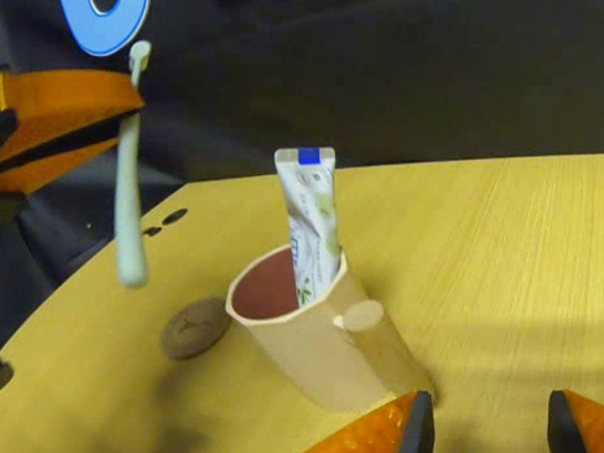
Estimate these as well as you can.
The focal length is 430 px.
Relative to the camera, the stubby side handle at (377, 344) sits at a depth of 19.1 cm.
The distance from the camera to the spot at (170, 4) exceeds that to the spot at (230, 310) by 27.1 cm.
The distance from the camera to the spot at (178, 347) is 39.3 cm.
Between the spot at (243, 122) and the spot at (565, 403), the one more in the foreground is the spot at (565, 403).
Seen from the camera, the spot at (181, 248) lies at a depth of 60.9 cm.
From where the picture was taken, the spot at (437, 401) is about 22.8 cm away.
